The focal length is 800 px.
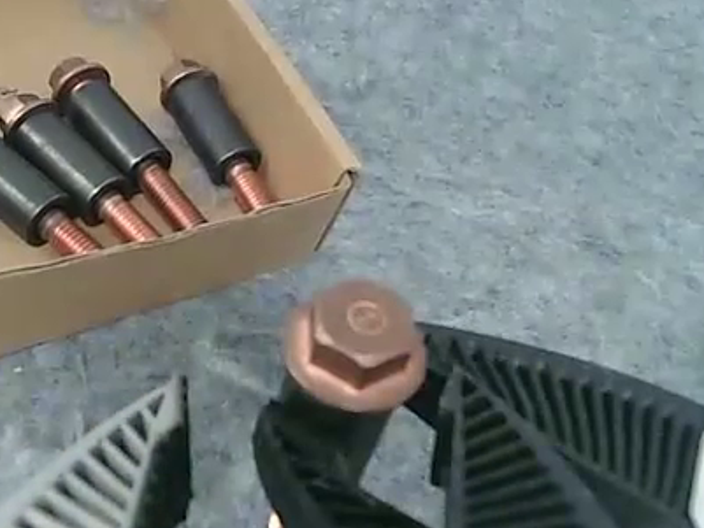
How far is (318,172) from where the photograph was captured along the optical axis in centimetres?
23.2

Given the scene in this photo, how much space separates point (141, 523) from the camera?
0.310 ft

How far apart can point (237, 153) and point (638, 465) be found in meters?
0.147

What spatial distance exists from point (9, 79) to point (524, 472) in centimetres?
22.3

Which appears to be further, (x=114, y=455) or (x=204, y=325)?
(x=204, y=325)

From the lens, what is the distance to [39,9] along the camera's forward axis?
0.277 m

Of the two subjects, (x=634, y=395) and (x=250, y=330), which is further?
(x=250, y=330)

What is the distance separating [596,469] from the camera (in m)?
0.131

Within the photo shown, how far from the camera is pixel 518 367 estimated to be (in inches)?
5.75

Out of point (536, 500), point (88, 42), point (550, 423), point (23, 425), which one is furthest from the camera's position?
point (88, 42)

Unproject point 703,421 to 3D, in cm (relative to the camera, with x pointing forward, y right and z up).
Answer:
(13.6, 5.7, -2.6)

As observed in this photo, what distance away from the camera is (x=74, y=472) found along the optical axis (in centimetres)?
10.3

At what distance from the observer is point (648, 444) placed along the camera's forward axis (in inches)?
5.31

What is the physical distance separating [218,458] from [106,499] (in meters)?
0.105

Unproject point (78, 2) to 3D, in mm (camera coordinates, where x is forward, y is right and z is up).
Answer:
(284, -99, 94)

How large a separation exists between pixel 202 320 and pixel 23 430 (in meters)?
0.058

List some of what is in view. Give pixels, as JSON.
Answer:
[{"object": "black sleeve", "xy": [330, 432]}]

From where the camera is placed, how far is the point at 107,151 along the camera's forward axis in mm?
228
